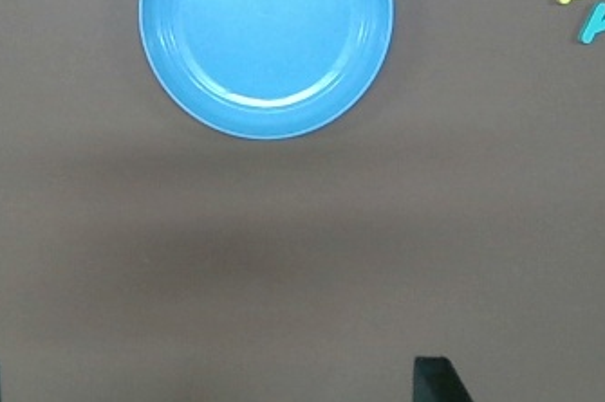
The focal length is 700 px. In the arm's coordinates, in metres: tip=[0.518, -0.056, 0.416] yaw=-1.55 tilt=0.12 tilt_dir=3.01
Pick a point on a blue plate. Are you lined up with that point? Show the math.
Blue plate: pixel (266, 0)
Going straight down, the gripper lands at: (249, 81)
Gap right in the image ~ 0.015 m
Gap up in the image ~ 0.065 m
Image right, in the arm's axes = (cos(yaw), sin(yaw)) = (cos(-1.55), sin(-1.55)) = (0.021, -1.000)
Image up, in the arm's axes = (-sin(yaw), cos(yaw)) = (1.000, 0.021)
Move = gap right * image right + gap up * image up = 0.015 * (0.021, -1.000) + 0.065 * (1.000, 0.021) = (0.065, -0.014) m
Goal = tip + move = (0.518, -0.056) + (0.065, -0.014) = (0.583, -0.070) m
Distance to move = sqrt(0.065**2 + (-0.014)**2) = 0.066 m
Lined up (within 0.02 m)? 0.066 >= 0.02, so no
